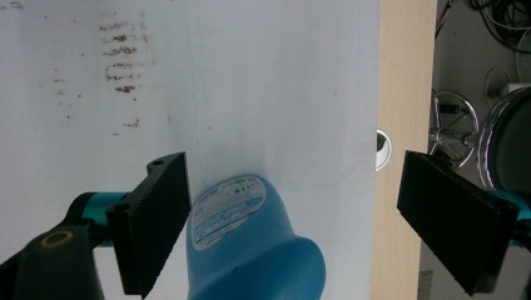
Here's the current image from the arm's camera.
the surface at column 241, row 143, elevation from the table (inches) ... 0.0
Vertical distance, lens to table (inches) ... 11.2
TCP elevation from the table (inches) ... 7.0
